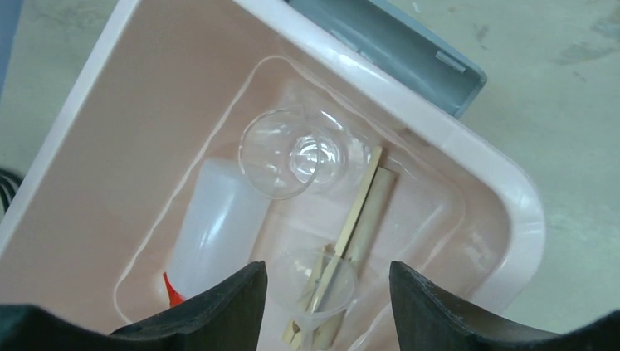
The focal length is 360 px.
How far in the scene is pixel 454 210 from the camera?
258 mm

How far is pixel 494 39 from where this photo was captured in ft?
0.819

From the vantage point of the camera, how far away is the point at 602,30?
0.226 metres

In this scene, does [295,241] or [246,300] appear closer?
[246,300]

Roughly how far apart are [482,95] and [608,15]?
0.299 ft

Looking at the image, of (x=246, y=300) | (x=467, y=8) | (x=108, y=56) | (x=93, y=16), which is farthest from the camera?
(x=93, y=16)

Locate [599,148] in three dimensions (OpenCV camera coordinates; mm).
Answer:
(193, -18, 227)

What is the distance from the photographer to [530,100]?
241mm

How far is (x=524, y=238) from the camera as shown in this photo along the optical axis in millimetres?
117

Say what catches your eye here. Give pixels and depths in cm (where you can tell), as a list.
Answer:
- bottle [215,226]: 28.1 cm
- bin [488,168]: 12.0 cm
- sticks [363,213]: 28.2 cm
- grey lid [389,35]

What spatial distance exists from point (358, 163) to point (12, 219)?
0.223 meters

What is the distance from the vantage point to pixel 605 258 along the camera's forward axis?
0.225 m

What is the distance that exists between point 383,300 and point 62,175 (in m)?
0.232

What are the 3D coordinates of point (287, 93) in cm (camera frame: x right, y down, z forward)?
(-1.8, -6.9, 30.6)

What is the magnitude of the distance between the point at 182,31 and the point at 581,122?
0.263 metres

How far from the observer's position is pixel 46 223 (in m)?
0.227

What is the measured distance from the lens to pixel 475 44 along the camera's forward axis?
0.254 m

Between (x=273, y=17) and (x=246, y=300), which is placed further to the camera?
(x=273, y=17)
